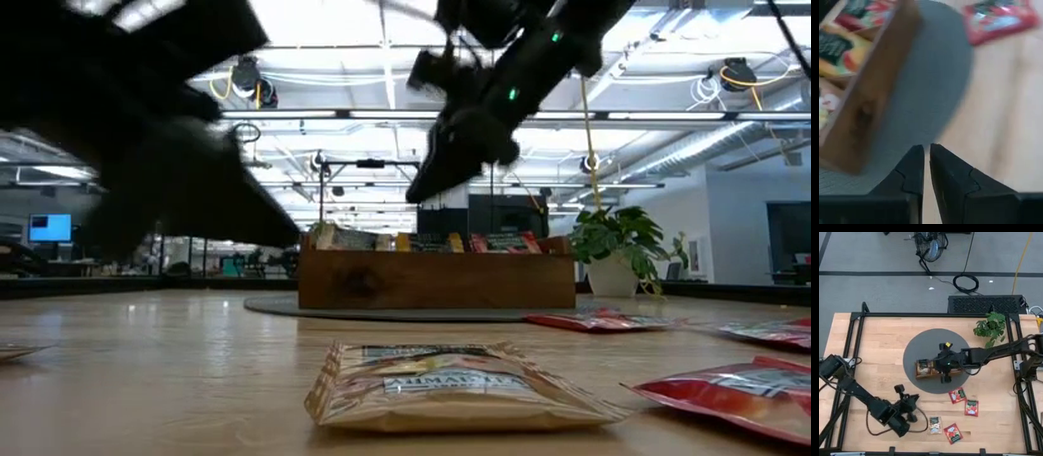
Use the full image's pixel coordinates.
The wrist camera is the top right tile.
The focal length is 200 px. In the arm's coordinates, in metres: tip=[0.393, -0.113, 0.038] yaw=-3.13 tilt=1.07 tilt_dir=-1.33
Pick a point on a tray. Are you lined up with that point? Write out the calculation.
Tray: at (873, 93)
Spot straight below the gripper: (944, 177)
Error right in the image: about -0.061 m
Error up in the image: about 0.094 m
Image right, in the arm's axes = (cos(yaw), sin(yaw)) = (cos(-3.13), sin(-3.13)) = (-1.000, -0.012)
Image up, in the arm's axes = (-sin(yaw), cos(yaw)) = (0.012, -1.000)
Move = error right * image right + error up * image up = -0.061 * (-1.000, -0.012) + 0.094 * (0.012, -1.000) = (0.062, -0.093) m
Target = tip + move = (0.393, -0.113) + (0.062, -0.093) = (0.455, -0.206) m
Distance to move = sqrt(0.062^2 + (-0.093)^2) = 0.112 m
Lined up (within 0.02 m)? 0.112 >= 0.02, so no
